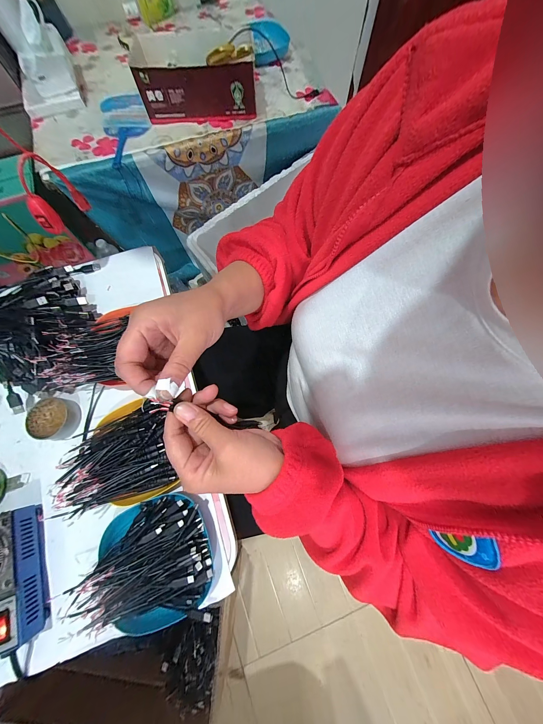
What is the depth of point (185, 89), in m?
0.522
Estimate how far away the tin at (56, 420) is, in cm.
38.6
